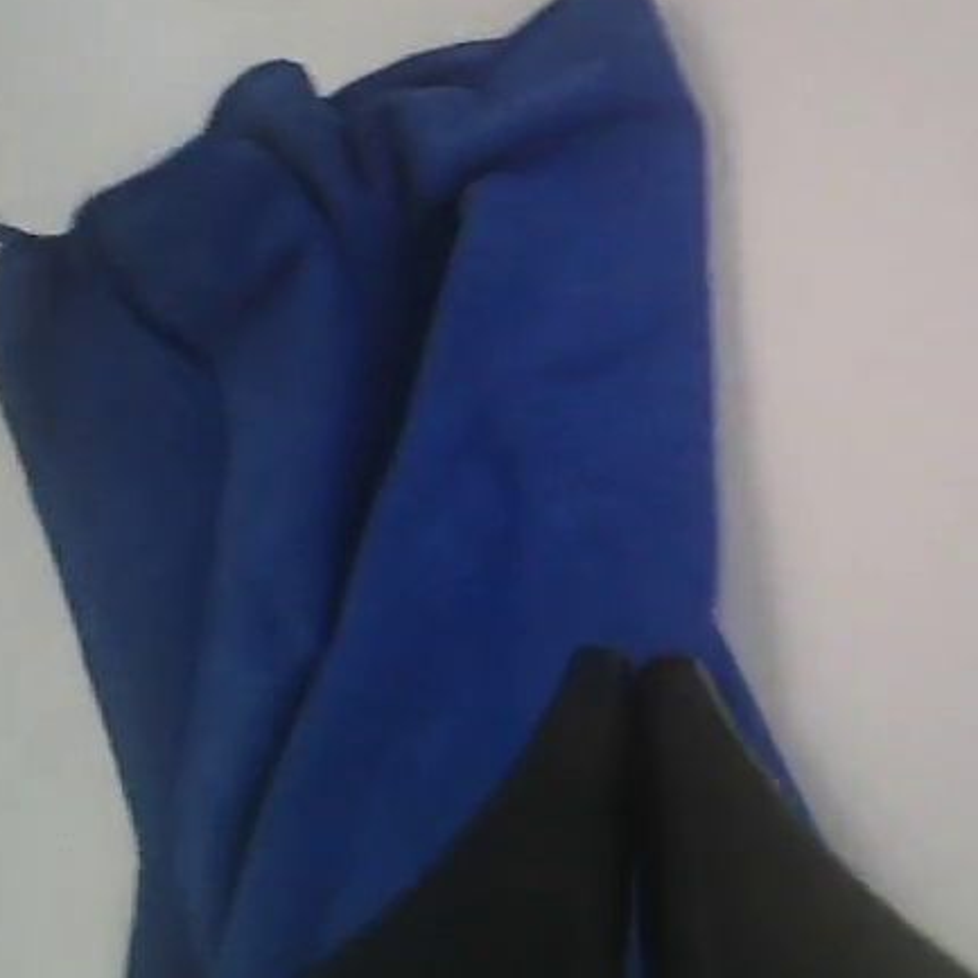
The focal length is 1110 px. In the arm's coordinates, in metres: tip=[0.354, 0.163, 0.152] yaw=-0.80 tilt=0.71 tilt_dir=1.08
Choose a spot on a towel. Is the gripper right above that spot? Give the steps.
Towel: at (412, 468)
Where the gripper would land: (774, 778)
Error right in the image ≈ -0.088 m
Error up in the image ≈ 0.074 m
Image right, in the arm's axes = (cos(yaw), sin(yaw)) = (cos(-0.80), sin(-0.80)) = (0.697, -0.717)
Image up, in the arm's axes = (-sin(yaw), cos(yaw)) = (0.717, 0.697)
Move = error right × image right + error up × image up = -0.088 × (0.697, -0.717) + 0.074 × (0.717, 0.697) = (-0.008, 0.115) m
Target = tip + move = (0.354, 0.163) + (-0.008, 0.115) = (0.346, 0.278) m
Distance to move = √((-0.008)² + 0.115²) = 0.115 m
Lined up (within 0.02 m)? 0.115 ≥ 0.02, so no
